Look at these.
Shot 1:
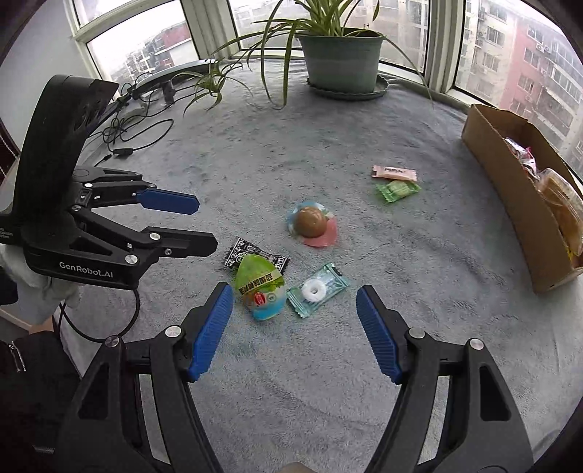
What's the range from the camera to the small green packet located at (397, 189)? 20.4 cm.
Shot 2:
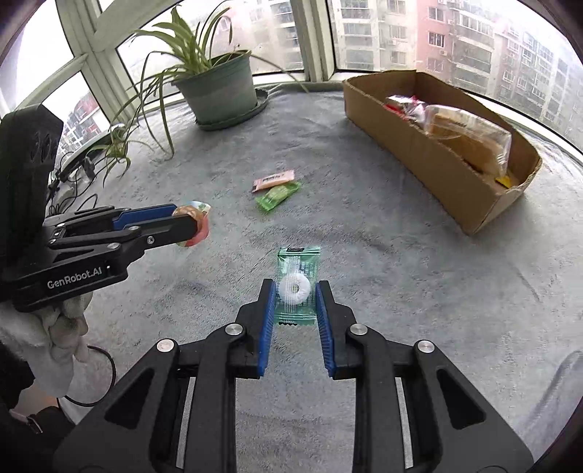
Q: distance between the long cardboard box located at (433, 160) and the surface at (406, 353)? 18.0 cm.
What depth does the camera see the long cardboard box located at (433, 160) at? 17.4 cm.
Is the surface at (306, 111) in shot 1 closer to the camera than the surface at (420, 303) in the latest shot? No.
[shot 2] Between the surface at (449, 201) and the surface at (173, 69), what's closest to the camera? The surface at (449, 201).
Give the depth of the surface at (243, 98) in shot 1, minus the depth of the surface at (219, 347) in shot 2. 30.7 cm.
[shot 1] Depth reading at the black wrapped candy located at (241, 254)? 18.3 cm.
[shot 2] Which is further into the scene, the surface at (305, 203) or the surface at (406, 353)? The surface at (305, 203).
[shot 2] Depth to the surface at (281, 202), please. 23.1 cm.
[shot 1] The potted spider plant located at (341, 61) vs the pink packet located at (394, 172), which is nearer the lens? The pink packet.
